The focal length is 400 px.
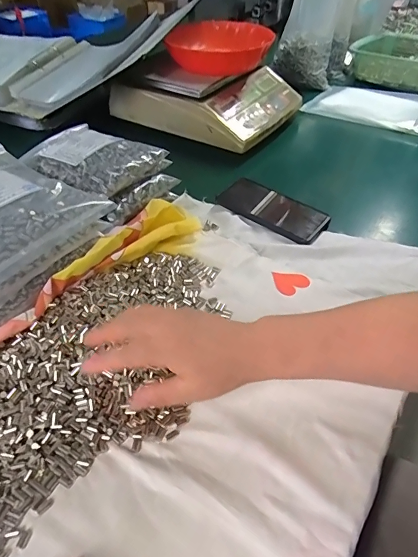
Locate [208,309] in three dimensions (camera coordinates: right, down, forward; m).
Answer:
(-0.001, 0.036, 0.467)

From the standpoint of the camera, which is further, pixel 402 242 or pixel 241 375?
pixel 402 242

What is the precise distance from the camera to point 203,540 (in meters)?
0.30

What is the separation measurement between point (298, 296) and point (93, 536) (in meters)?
0.32

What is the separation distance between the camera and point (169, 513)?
0.31 metres

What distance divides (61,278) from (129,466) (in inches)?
8.78

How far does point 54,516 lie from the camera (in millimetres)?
312

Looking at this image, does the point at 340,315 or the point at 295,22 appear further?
the point at 295,22

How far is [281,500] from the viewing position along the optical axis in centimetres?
31.8

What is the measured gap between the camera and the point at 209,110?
0.70 meters

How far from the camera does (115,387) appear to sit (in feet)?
1.25

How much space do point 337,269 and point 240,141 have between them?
0.32m

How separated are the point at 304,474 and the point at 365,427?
0.08 metres

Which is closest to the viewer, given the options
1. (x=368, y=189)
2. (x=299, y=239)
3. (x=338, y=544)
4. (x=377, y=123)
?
(x=338, y=544)

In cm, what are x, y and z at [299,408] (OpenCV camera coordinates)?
(8.6, 12.3, 37.5)

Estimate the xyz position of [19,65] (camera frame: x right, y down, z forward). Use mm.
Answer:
(-443, -500, 926)

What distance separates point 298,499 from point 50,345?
0.892 feet

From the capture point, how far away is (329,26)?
0.97 meters

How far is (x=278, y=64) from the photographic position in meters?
0.99

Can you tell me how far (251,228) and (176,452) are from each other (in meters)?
0.34

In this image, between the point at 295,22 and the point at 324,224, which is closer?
the point at 324,224

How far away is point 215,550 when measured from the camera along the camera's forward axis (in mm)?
293

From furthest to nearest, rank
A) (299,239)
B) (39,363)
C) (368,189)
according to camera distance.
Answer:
(368,189)
(299,239)
(39,363)
